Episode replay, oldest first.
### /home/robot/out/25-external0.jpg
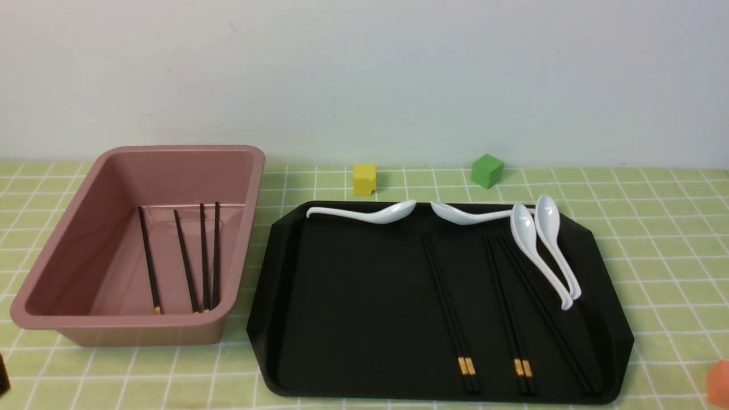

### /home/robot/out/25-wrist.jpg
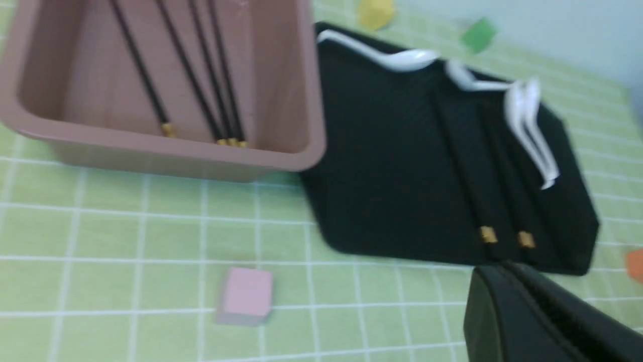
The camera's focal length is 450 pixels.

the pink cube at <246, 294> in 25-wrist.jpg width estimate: 3.8 centimetres
